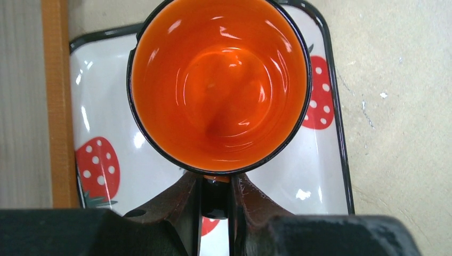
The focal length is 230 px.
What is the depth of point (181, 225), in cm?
7.2
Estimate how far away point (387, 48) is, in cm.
22.2
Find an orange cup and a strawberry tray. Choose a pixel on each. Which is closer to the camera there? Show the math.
Orange cup: at (220, 82), depth ~ 14.2 cm
Strawberry tray: at (126, 173), depth ~ 23.9 cm
Compare the depths: 14.2 < 23.9
Closer to the camera: orange cup
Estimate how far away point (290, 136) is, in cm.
10.3
